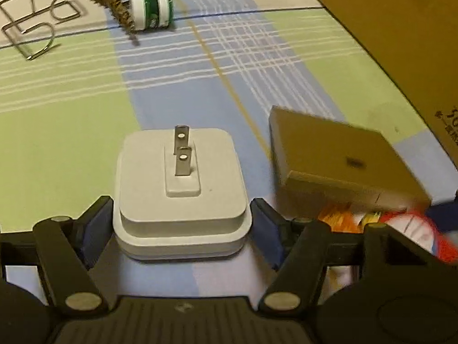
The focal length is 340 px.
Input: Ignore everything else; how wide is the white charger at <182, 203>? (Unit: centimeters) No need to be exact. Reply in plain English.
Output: The width of the white charger at <182, 203> is 6 centimetres.
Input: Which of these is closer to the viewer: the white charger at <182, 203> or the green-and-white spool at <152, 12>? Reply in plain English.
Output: When the white charger at <182, 203> and the green-and-white spool at <152, 12> are compared by distance to the camera, the closer is the white charger.
